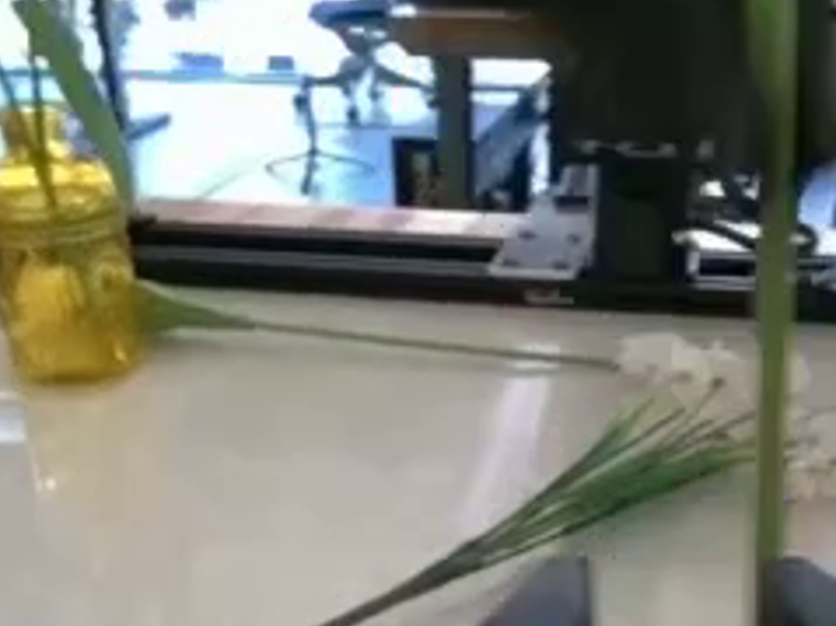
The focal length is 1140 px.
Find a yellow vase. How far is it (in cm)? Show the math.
Location: (57, 253)
Edges: (36, 105), (72, 379)
Size in pixels = √((72 − 36)² + (379 − 105)²) = 276 px
Real size ≈ 12.7 cm
Distance from the camera = focal length × real size / size in pixels = 1140 × 12.7 / 276 = 52.5 cm
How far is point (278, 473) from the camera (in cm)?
46.5
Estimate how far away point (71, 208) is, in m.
0.512
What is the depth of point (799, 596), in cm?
9.5
